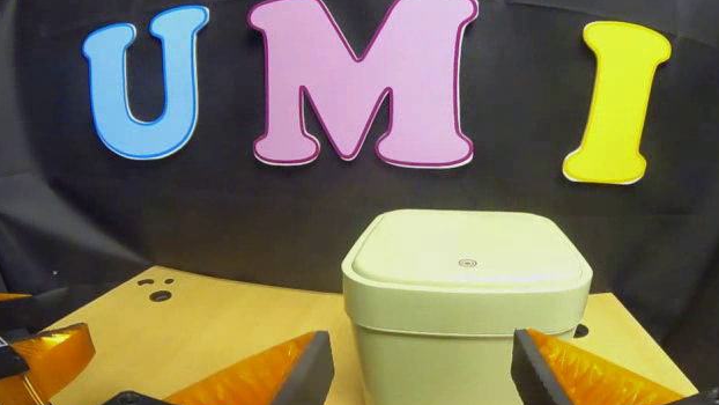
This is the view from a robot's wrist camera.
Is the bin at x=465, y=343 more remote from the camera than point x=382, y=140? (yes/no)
no
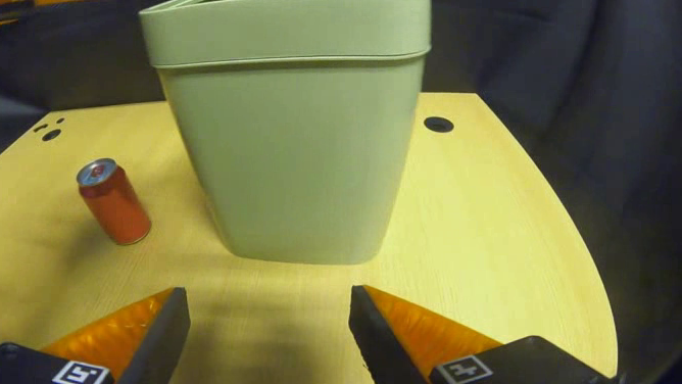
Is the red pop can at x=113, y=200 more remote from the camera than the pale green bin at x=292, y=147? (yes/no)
yes
